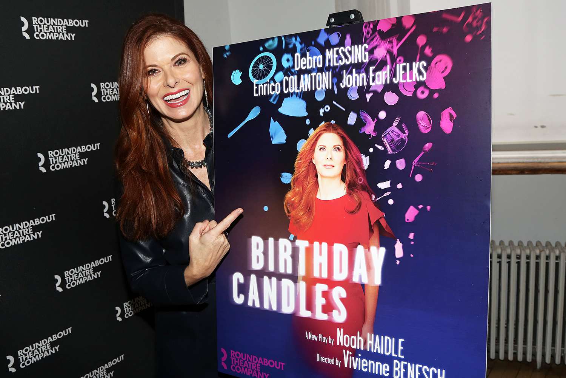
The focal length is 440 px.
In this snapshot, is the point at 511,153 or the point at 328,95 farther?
the point at 511,153

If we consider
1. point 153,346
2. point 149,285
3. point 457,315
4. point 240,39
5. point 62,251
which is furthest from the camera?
point 240,39

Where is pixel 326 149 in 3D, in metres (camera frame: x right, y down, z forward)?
(0.10, -0.09, 0.99)

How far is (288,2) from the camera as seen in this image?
8.90 feet

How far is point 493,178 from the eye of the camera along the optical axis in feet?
9.00

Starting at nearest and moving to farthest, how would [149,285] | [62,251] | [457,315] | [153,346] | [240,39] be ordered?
[457,315], [149,285], [62,251], [153,346], [240,39]

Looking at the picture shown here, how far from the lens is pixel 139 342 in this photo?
2.32 m

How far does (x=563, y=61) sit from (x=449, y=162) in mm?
2152

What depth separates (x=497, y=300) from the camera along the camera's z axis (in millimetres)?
2785

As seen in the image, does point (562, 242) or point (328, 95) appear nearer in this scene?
point (328, 95)

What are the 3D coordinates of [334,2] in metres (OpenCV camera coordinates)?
(0.30, -1.10, 2.63)

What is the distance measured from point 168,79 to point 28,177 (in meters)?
0.93

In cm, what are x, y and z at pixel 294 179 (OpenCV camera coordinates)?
(3, -2, 104)

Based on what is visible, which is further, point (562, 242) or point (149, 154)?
point (562, 242)

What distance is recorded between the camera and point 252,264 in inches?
44.3

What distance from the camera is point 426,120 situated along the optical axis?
888 mm

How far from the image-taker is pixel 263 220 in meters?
1.10

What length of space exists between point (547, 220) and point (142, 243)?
97.9 inches

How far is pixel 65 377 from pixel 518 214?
8.63 ft

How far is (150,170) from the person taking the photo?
1.28 meters

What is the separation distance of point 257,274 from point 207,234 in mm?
168

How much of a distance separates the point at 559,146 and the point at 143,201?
2.28 metres

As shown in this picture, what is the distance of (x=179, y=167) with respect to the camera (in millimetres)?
1304
